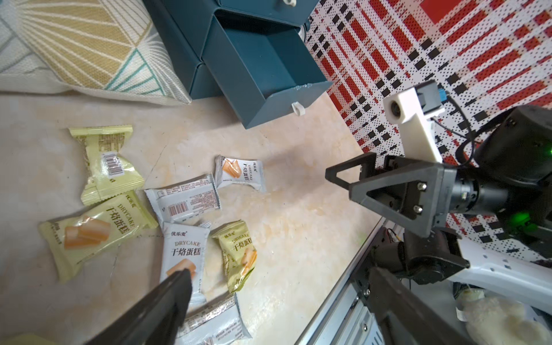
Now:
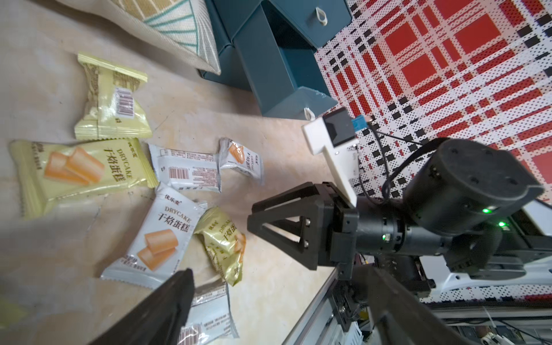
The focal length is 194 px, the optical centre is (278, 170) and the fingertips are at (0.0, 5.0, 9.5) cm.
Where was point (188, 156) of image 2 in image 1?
[183, 188]
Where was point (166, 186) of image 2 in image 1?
[170, 224]
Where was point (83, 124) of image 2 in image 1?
[85, 193]
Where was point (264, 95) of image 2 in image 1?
[241, 108]
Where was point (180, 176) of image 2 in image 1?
[180, 210]
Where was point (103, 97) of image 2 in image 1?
[94, 166]
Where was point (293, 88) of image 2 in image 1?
[263, 97]
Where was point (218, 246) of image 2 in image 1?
[232, 255]
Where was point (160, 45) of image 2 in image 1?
[130, 99]
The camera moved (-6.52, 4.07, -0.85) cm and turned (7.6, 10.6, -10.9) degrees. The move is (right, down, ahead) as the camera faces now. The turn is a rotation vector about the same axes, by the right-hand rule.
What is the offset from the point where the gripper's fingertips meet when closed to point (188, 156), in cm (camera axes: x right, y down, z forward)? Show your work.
Match in image 1: (183, 188)
Lens distortion: small
With the camera's turn undone = (183, 188) rotated by (-7.6, -10.6, 10.9) degrees = (127, 193)
Disparity in x = 127 - 188 = -61 px
Pixels from centre = 127 - 278 = -151 px
Depth = (focal length * move right - pixels from centre * move ahead) / disparity = (194 * (-6.52) - (-151) * (-0.85)) / (-61) = (-1264.88 - 128.35) / (-61) = -1393.23 / (-61) = 22.8 cm
Right of the camera = (x - centre x) * depth / focal length = (188 - 278) * 22.8 / 194 = -10.6 cm
Down from the camera = (y - centre y) * depth / focal length = (156 - 170) * 22.8 / 194 = -1.6 cm
From the fingertips = (right, down, depth) - fingertips = (-10.6, -1.6, 22.8) - (0.0, 5.0, 9.5) = (-10.6, -6.6, 13.3) cm
Between the fingers? no
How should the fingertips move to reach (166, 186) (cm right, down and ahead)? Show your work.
Match in image 1: (170, 224)
Lens distortion: small
With the camera's turn undone = (170, 224) rotated by (-7.6, -10.6, 10.9) degrees = (97, 233)
Disparity in x = 97 - 166 = -69 px
Pixels from centre = 97 - 278 = -181 px
Depth = (focal length * move right - pixels from centre * move ahead) / disparity = (194 * (-6.52) - (-181) * (-0.85)) / (-69) = (-1264.88 - 153.85) / (-69) = -1418.73 / (-69) = 20.6 cm
Right of the camera = (x - centre x) * depth / focal length = (166 - 278) * 20.6 / 194 = -11.9 cm
Down from the camera = (y - centre y) * depth / focal length = (186 - 170) * 20.6 / 194 = 1.7 cm
From the fingertips = (right, down, depth) - fingertips = (-11.9, 1.7, 20.6) - (0.0, 5.0, 9.5) = (-11.9, -3.3, 11.1) cm
Between the fingers? no
